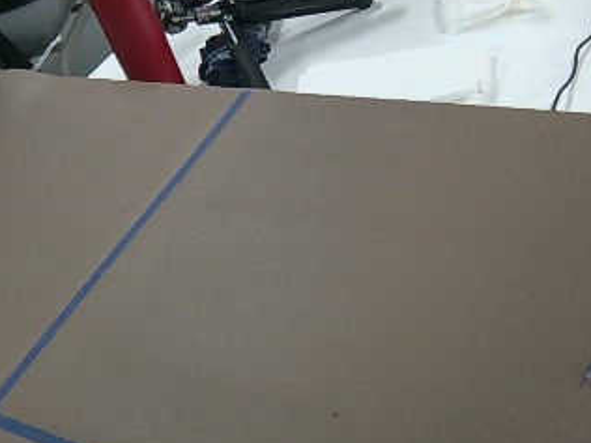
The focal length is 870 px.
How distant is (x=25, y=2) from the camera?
7.436ft

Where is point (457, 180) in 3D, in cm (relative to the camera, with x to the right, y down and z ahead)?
(12.6, -3.2, 68.0)

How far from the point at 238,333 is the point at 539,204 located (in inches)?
9.39

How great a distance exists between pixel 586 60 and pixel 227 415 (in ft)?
1.883

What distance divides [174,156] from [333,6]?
1.259 ft

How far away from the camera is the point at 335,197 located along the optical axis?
70.6cm

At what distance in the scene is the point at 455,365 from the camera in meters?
0.553

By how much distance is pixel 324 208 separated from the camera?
0.700m

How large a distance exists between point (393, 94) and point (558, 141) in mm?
306

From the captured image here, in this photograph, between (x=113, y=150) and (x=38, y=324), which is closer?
(x=38, y=324)

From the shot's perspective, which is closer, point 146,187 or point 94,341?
point 94,341

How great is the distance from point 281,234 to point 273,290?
0.060 m

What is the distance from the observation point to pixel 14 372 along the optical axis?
2.173ft

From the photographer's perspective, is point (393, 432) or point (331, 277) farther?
point (331, 277)

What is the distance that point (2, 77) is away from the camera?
103.2 cm

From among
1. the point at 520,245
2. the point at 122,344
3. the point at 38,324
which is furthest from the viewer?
the point at 38,324

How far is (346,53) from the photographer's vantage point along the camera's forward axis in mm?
1059

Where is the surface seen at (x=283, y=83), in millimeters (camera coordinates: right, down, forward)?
(-15, -167, 1050)

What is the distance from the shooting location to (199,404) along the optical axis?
588 millimetres

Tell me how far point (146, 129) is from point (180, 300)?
253 mm

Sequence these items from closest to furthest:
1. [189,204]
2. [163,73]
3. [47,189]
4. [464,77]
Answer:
[189,204] → [47,189] → [464,77] → [163,73]

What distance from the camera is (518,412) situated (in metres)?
0.515

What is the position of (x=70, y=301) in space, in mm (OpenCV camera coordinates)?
(-183, 65, 705)
